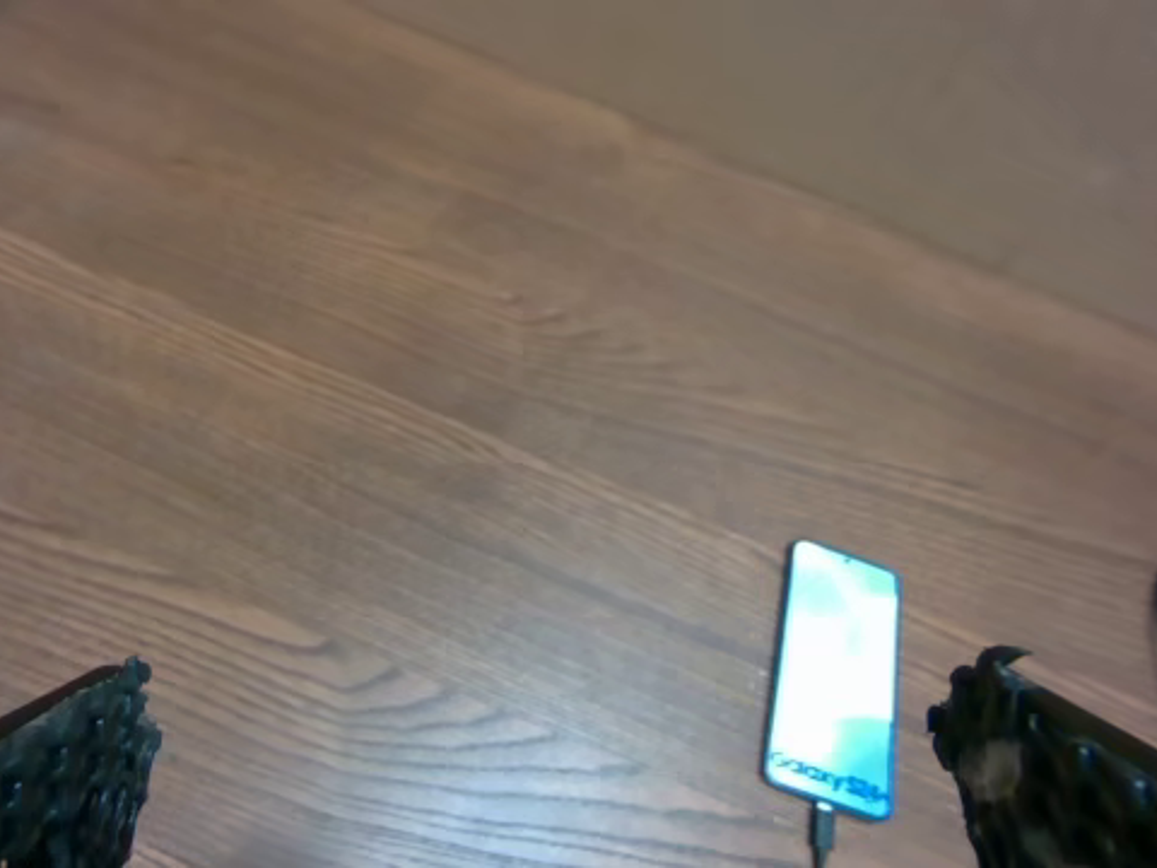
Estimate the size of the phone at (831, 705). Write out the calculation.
Actual size ≈ 15.6 cm
Edges: (828, 802), (836, 549)
Size in pixels = sqrt((836 - 828)^2 + (802 - 549)^2) = 253 px
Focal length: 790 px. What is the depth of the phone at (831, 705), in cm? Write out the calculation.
Depth = focal length * actual size / size in pixels = 790 * 15.6 / 253 = 48.7 cm
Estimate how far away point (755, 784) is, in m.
0.43
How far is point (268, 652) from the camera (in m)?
0.42
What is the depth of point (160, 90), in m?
0.61
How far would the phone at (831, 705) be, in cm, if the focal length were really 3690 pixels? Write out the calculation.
Depth = focal length * actual size / size in pixels = 3690 * 15.6 / 253 = 227.5 cm
